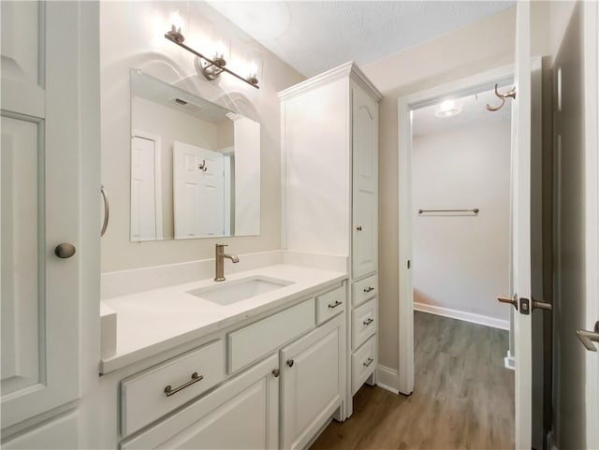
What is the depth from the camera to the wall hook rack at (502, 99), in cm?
117.0
